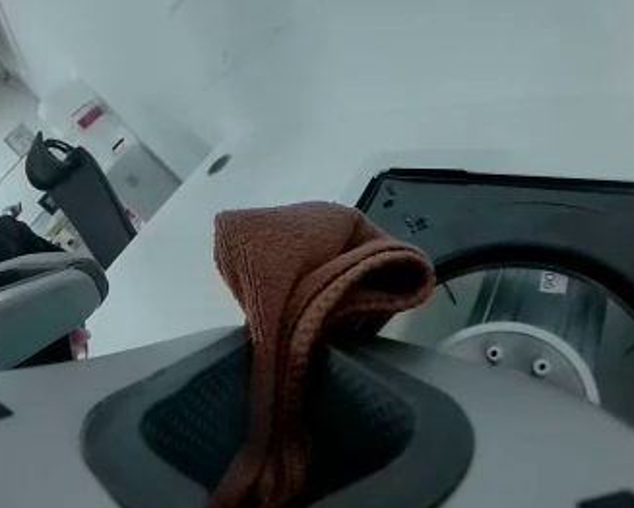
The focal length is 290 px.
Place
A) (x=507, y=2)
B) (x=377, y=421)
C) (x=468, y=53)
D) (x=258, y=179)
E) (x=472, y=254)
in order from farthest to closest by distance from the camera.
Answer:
(x=258, y=179) → (x=468, y=53) → (x=507, y=2) → (x=472, y=254) → (x=377, y=421)

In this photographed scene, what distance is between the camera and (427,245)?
0.146 m

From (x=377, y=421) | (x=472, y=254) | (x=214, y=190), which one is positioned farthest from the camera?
(x=214, y=190)

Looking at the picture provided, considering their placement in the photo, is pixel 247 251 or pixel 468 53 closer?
pixel 247 251

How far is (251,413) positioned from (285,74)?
0.456 metres

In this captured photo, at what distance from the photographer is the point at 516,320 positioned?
108 millimetres

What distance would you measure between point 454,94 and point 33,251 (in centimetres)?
238.1

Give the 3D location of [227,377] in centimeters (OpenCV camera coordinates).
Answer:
(-2.5, 3.7, 8.5)

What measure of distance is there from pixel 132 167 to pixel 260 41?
1270 millimetres

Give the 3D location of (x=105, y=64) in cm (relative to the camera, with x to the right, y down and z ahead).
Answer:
(-75.9, -64.6, 73.2)

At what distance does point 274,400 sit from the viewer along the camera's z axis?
0.331 ft

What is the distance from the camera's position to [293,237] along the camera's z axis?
10.3cm

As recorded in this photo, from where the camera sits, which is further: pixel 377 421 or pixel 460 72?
pixel 460 72

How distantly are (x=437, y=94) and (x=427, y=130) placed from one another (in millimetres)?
51

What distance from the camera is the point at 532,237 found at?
0.117 metres

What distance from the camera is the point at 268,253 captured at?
0.101 meters

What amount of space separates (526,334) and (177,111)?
92.5cm

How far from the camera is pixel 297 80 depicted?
0.404m

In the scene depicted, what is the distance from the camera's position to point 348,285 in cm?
9.1

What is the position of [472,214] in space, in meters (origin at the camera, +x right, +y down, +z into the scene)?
(0.079, -0.017, 0.141)

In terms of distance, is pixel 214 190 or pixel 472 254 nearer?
pixel 472 254

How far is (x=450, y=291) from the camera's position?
132 millimetres

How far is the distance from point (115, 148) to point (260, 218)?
5.112ft
